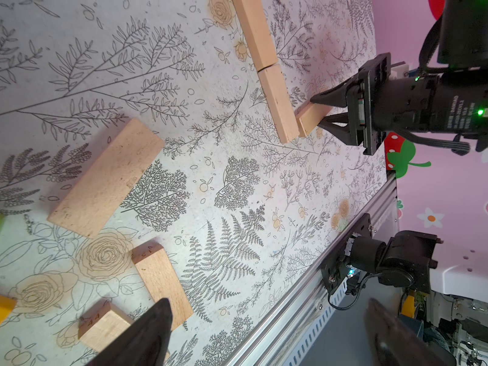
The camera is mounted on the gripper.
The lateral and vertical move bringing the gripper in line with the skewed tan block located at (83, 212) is 13.4 centimeters to the left and 0.8 centimeters up.
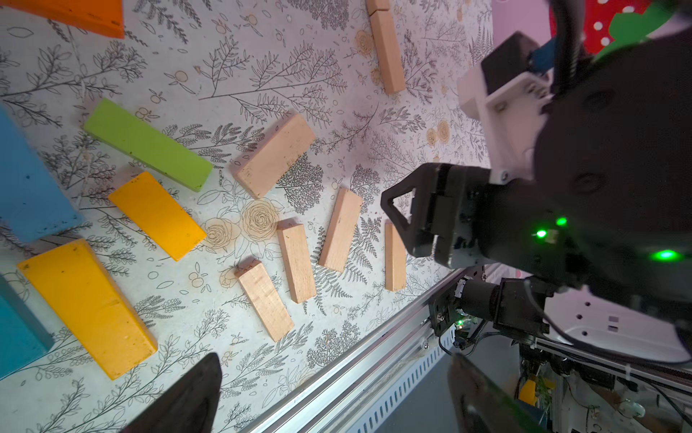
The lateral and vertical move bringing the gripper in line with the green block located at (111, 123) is 15.2 centimeters to the left and 7.2 centimeters up.
